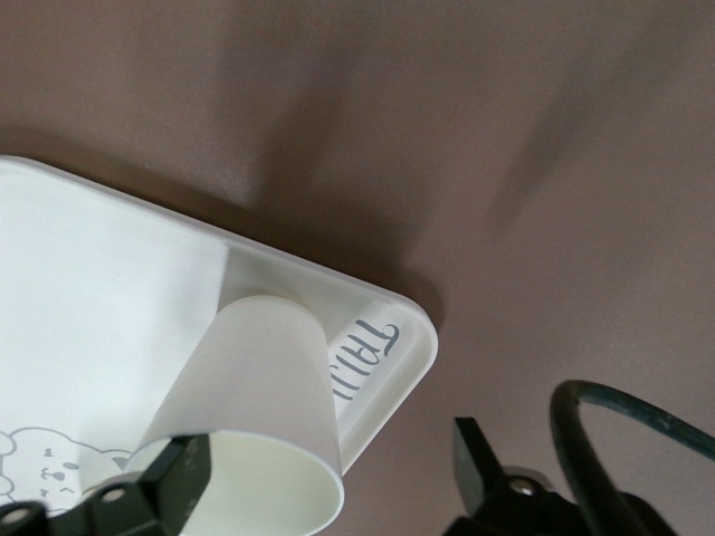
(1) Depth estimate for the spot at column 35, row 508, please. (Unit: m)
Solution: Maybe 0.099m.
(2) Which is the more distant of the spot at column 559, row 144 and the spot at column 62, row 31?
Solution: The spot at column 559, row 144, I'd say.
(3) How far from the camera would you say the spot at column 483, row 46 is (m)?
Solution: 0.151m from the camera.
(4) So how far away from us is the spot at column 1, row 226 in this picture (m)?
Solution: Roughly 0.180m from the viewpoint.
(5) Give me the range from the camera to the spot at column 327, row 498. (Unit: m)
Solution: It's about 0.160m away.
